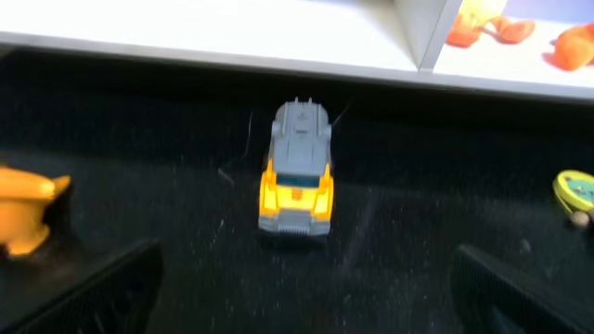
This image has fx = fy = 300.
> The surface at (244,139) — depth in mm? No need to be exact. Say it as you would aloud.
three hundred thirty millimetres
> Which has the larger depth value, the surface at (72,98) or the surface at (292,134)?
the surface at (72,98)
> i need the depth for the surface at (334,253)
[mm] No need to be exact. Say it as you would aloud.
two hundred forty-six millimetres
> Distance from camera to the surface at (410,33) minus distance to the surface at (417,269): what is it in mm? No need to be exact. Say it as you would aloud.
sixty-two millimetres
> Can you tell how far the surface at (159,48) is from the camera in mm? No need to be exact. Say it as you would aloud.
two hundred seventy-seven millimetres
